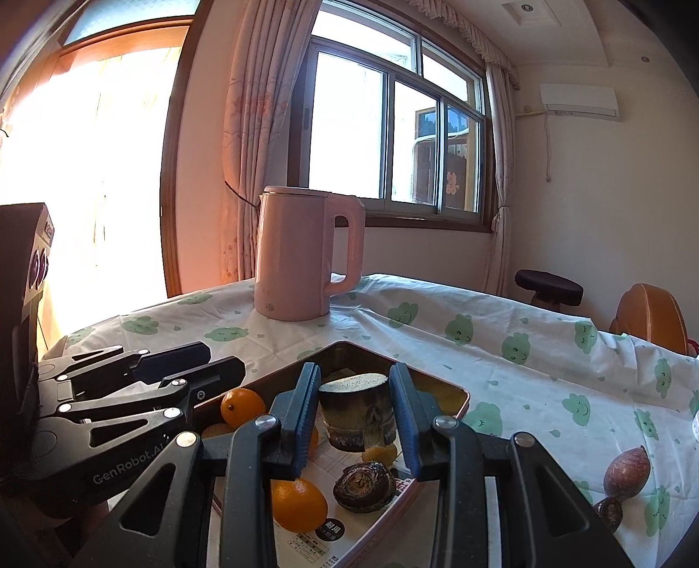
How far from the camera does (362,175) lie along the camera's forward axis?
1.372 meters

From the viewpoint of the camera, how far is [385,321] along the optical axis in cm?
41.8

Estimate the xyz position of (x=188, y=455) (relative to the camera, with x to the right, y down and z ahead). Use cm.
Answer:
(-4.7, 4.5, 5.7)

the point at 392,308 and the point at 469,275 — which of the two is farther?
the point at 469,275

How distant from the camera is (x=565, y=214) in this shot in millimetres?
1689

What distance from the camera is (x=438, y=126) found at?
5.107 feet

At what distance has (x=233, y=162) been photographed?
0.828m

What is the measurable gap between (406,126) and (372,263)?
95.3 cm

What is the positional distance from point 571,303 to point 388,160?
5.259ft

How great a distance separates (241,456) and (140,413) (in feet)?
0.198

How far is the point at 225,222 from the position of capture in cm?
91.8

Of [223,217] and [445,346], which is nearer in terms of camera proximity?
[445,346]

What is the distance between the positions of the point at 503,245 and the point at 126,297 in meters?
2.556

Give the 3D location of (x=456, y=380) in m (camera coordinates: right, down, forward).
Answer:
(0.120, 0.091, 0.284)

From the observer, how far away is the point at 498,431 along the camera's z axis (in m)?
0.205

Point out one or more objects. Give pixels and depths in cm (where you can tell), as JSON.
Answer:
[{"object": "brown fruit", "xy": [627, 472]}, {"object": "pink-rimmed tin tray", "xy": [454, 403], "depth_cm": 21.4}, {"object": "cut brown root chunk", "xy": [356, 411], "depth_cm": 10.1}]

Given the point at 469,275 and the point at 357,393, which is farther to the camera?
the point at 469,275

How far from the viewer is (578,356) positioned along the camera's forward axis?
0.274 metres
